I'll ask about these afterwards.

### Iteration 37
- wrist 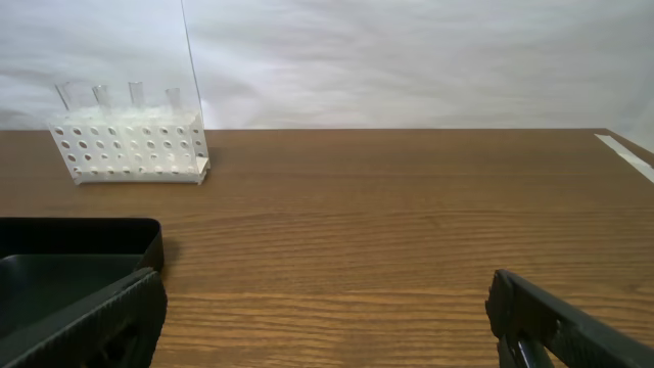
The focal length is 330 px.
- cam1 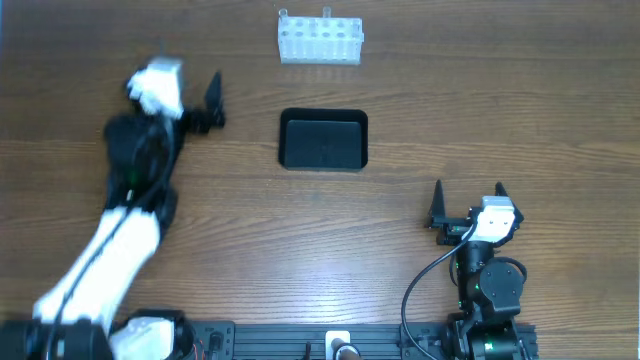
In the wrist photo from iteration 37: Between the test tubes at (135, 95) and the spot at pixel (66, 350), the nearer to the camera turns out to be the spot at pixel (66, 350).

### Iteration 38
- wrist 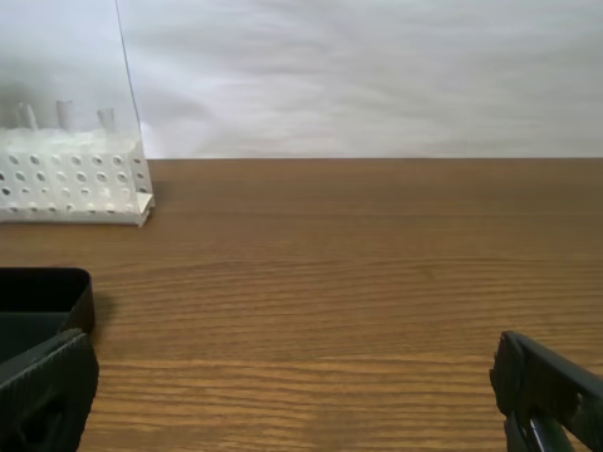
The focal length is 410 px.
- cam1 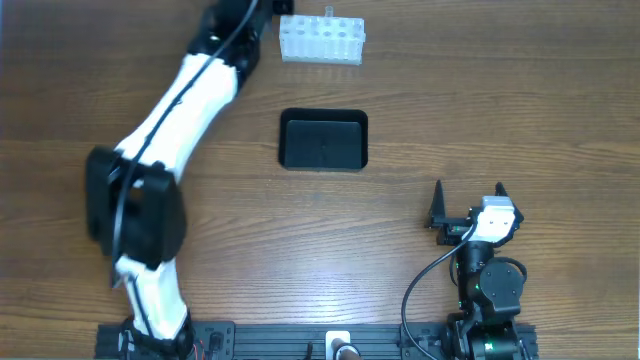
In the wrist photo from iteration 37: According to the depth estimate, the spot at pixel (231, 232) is 38 centimetres from the camera.
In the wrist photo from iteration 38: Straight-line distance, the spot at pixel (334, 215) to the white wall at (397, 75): 23 centimetres.

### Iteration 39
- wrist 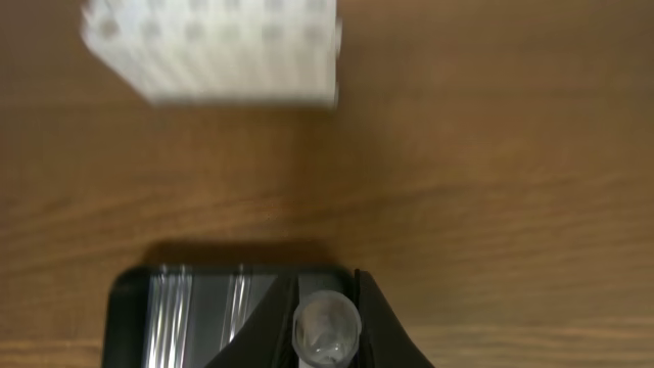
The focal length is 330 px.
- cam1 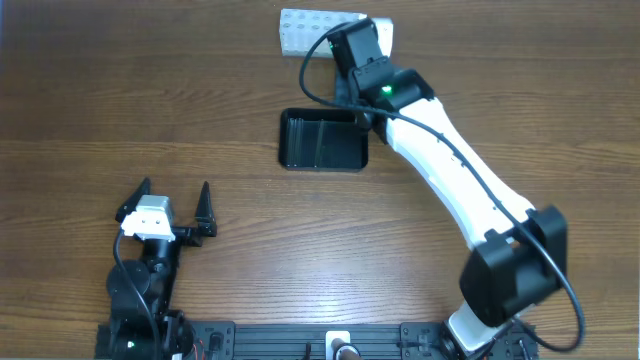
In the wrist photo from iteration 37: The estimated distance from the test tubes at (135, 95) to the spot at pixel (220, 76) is 14 centimetres.
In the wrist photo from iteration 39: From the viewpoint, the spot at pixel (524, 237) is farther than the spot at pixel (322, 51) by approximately 5 centimetres.
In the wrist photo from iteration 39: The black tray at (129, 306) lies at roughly 26 centimetres from the camera.
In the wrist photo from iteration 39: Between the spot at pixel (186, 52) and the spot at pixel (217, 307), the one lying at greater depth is the spot at pixel (217, 307).
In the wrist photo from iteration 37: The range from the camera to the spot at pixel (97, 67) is 56 centimetres.
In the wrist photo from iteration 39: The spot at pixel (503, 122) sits 33 centimetres from the camera.
